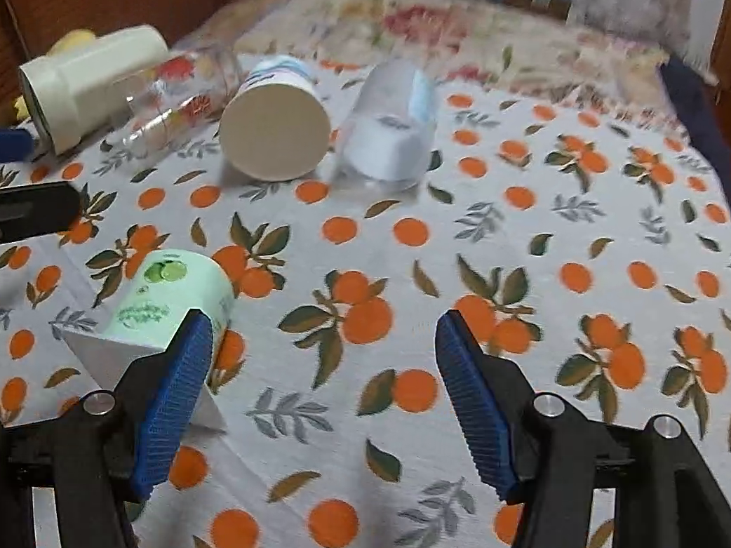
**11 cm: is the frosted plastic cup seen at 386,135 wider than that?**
nope

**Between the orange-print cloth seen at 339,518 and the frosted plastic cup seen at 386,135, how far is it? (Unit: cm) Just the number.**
20.6

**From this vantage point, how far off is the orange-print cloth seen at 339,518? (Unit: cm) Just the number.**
14.3

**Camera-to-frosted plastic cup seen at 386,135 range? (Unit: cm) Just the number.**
25.6

